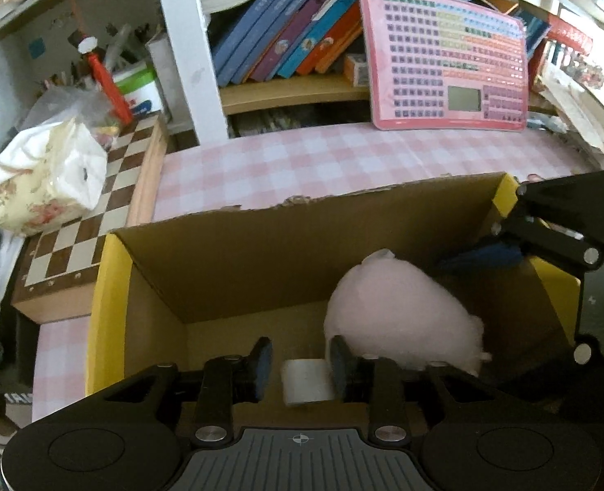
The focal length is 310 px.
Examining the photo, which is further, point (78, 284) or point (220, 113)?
point (220, 113)

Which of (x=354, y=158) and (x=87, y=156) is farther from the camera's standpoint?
(x=354, y=158)

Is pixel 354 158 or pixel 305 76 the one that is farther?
pixel 305 76

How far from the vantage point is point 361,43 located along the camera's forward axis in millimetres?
382

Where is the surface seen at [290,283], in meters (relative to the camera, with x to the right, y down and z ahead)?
(-0.008, 0.026, 0.207)

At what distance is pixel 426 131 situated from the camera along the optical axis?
39.6 centimetres

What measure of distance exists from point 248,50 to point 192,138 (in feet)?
0.514

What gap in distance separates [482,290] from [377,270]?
3.75 inches

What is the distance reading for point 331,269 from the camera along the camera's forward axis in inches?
7.91

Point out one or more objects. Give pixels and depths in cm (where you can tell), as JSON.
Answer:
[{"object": "white charger plug", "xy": [304, 381]}, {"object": "cardboard box", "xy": [260, 250], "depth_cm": 17.3}]

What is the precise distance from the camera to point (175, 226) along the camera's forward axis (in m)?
0.146

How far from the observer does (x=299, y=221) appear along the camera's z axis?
0.160 metres

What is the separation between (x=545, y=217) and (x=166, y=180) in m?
0.371

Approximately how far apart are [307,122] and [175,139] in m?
0.207

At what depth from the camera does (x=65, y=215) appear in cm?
22.9

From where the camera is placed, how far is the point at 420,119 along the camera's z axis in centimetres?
38.8

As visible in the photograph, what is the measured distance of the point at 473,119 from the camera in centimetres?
39.8

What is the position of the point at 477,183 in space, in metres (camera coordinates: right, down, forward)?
(0.103, -0.038, 0.158)
